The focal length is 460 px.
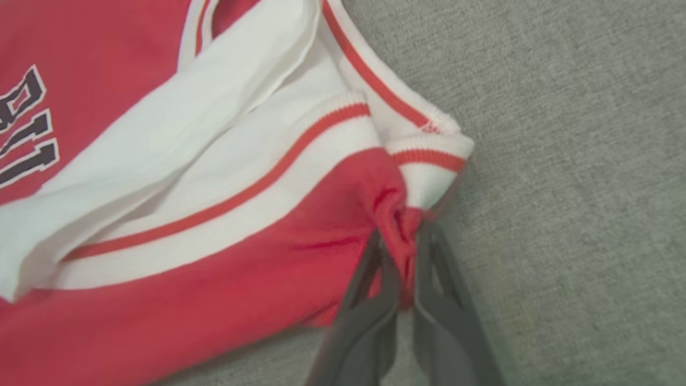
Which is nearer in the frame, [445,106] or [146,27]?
[445,106]

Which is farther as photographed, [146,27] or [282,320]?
[146,27]

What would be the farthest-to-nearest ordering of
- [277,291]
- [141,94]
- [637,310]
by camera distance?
[141,94], [277,291], [637,310]

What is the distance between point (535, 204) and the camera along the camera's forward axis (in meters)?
0.109

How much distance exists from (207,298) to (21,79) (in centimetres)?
16.5

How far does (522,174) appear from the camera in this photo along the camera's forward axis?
11.3cm

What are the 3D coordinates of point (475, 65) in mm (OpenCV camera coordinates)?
(39, -38, 130)

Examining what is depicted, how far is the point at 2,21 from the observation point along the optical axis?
237mm

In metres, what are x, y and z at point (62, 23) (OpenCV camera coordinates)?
(-0.124, -0.075, 0.215)

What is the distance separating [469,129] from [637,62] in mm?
47

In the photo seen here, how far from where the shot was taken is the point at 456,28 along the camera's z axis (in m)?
0.137

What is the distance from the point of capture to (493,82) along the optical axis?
12.6 centimetres

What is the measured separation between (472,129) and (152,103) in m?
0.097

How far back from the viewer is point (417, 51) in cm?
14.0

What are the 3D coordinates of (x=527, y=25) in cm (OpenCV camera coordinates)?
(5.4, -4.9, 12.7)

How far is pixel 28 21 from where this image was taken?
8.95 inches

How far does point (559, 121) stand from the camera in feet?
0.374

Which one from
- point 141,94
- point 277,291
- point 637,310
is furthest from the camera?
point 141,94

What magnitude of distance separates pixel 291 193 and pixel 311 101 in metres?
0.028

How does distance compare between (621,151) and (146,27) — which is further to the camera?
(146,27)

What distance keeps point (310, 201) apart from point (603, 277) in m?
0.071

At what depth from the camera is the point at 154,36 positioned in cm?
18.6

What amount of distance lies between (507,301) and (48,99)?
0.201m
